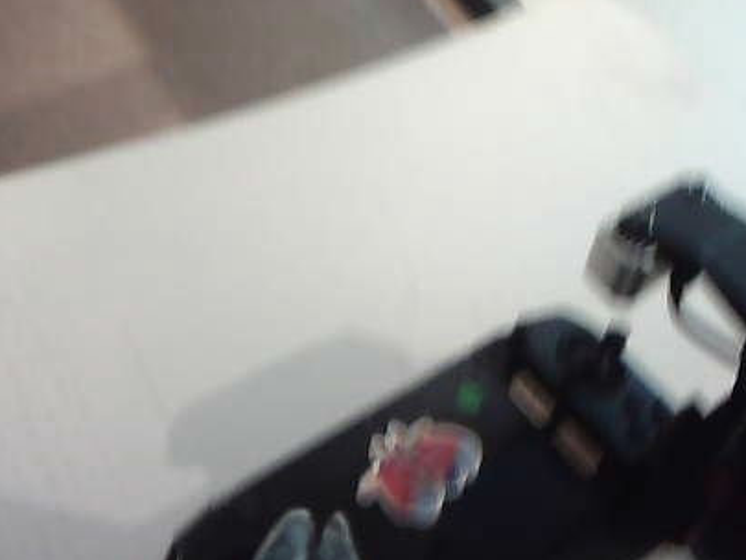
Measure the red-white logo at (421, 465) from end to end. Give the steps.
Physical size ~ 4.1 cm
Edge pixels: (405, 526), (433, 423)
Apparent size = sqrt((433 - 405)**2 + (526 - 423)**2) = 107 px
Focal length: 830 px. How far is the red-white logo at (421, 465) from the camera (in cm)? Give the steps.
Depth = focal length * physical size / apparent size = 830 * 4.1 / 107 = 31.8 cm
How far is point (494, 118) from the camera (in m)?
0.496
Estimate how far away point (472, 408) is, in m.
0.338
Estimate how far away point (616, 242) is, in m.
0.294
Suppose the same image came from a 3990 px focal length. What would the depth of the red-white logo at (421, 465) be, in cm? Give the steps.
Depth = focal length * physical size / apparent size = 3990 * 4.1 / 107 = 152.9 cm
